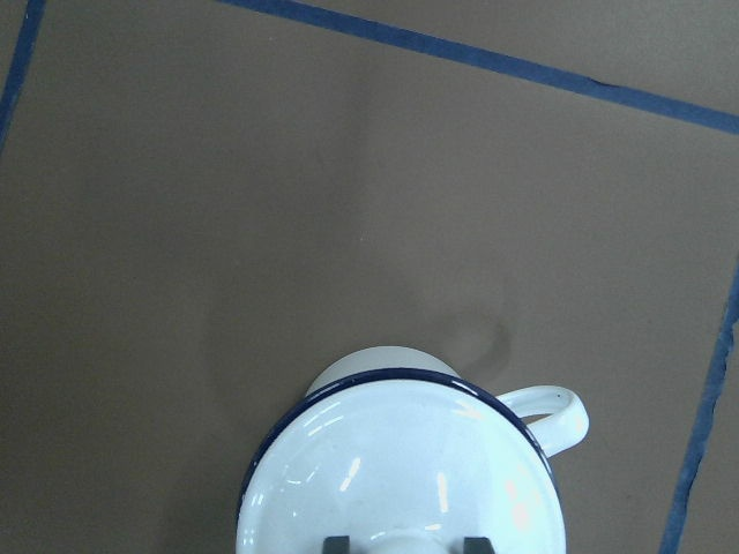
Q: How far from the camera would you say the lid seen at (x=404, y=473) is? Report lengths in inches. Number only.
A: 6.3
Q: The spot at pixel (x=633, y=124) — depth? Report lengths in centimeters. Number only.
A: 27.8
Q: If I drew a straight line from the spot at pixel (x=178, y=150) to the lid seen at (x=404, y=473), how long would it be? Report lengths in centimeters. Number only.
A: 20.7
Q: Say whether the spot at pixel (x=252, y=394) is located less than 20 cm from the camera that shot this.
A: No
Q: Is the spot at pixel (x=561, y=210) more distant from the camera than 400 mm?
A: No
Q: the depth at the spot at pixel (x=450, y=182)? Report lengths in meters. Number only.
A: 0.279
